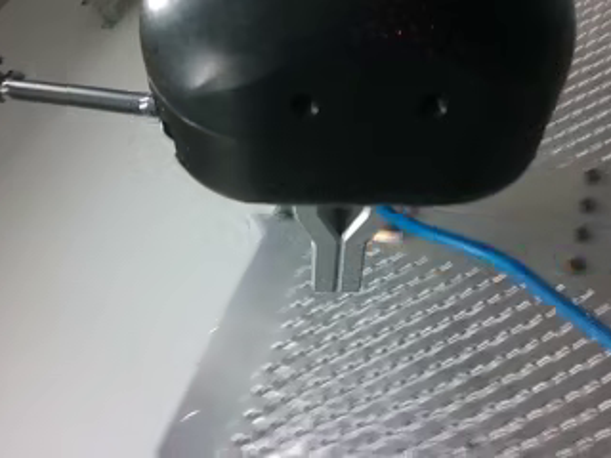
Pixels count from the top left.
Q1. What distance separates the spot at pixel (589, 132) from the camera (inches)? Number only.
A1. 20.0

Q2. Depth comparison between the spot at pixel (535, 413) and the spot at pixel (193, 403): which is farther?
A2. spot at pixel (193, 403)

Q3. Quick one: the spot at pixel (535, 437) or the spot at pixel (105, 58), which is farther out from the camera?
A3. spot at pixel (105, 58)

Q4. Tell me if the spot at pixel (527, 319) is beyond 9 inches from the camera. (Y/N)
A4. Y.

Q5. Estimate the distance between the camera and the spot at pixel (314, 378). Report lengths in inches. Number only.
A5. 16.8

